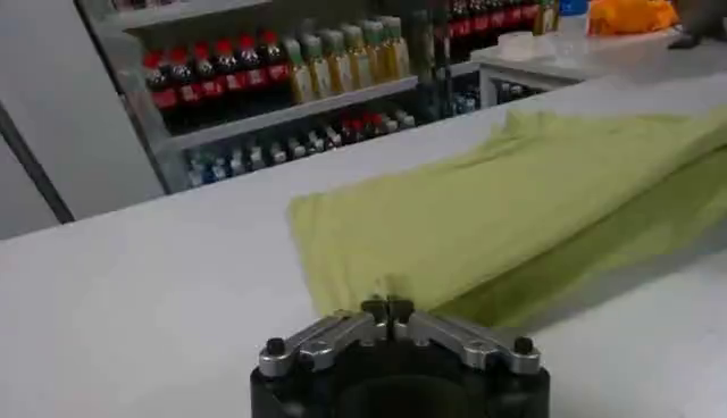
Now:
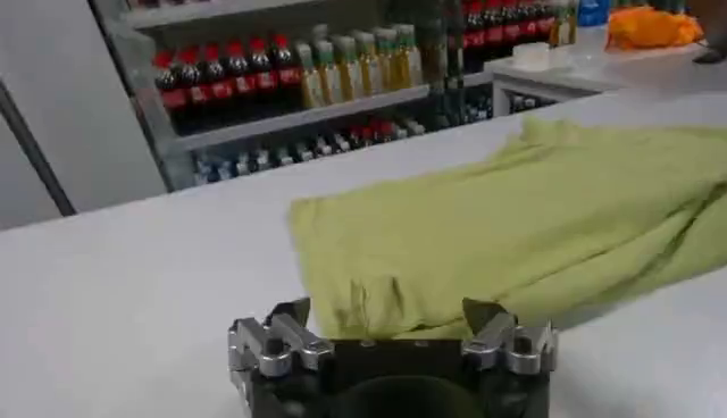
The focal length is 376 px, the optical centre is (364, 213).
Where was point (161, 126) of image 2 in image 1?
[154, 126]
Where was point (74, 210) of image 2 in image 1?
[72, 217]
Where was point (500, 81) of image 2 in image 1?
[486, 69]
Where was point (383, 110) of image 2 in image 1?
[373, 102]
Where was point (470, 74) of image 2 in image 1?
[457, 64]
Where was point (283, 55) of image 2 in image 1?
[272, 51]
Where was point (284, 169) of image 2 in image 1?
[280, 167]
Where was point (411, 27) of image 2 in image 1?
[397, 19]
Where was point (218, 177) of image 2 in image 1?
[213, 175]
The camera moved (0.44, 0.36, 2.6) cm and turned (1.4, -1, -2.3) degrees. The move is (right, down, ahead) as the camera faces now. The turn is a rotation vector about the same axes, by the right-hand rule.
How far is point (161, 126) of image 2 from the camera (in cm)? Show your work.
Same point in image 1: (154, 126)
Lens distortion: small
Without the rotation = (154, 126) rotated by (-1.4, 1, 2.3) degrees = (167, 128)
Disparity in x = 167 - 161 = 6 px, too small to triangulate
Depth by eye ≈ 115.1 cm
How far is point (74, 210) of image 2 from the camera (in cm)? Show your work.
Same point in image 1: (72, 217)
Lens distortion: small
Without the rotation = (72, 217) rotated by (-1.4, 1, 2.3) degrees = (82, 215)
Disparity in x = 82 - 74 = 8 px, too small to triangulate
Depth by eye ≈ 173.3 cm
